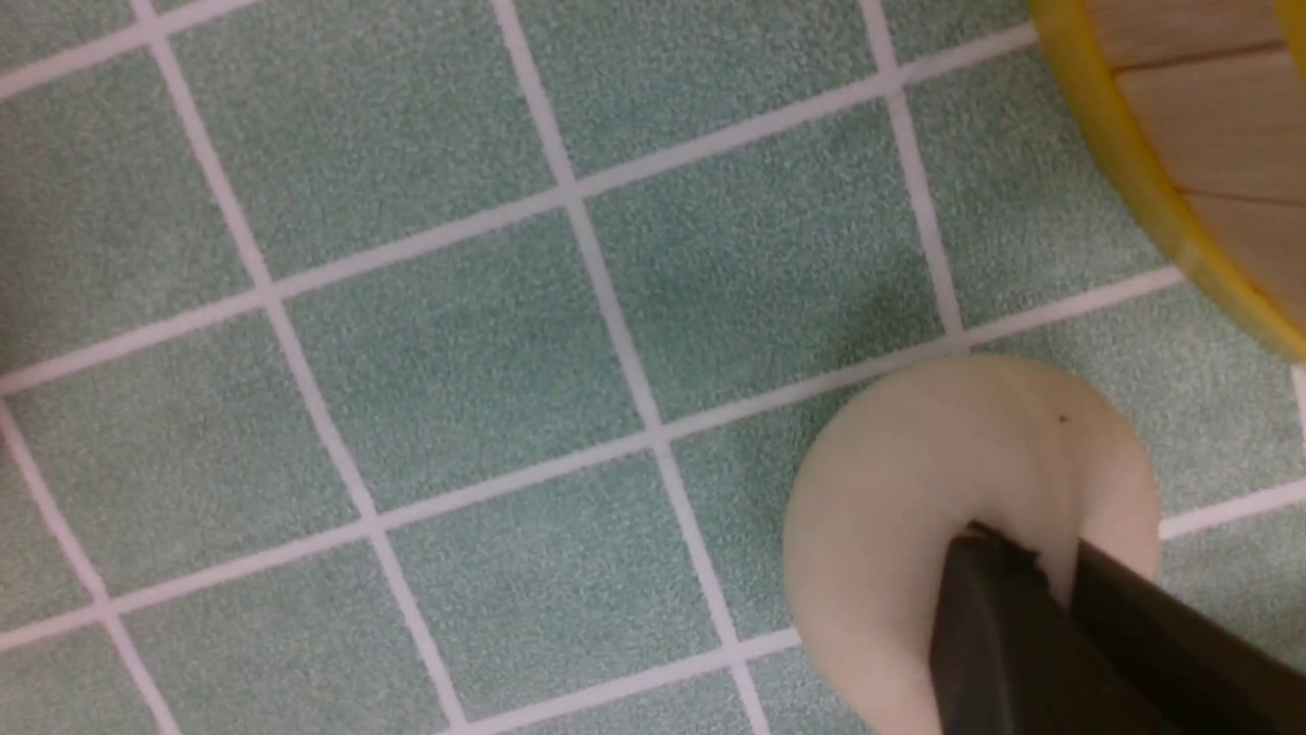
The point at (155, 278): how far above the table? Its height is 0.0 cm.
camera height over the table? It's 13.7 cm up.
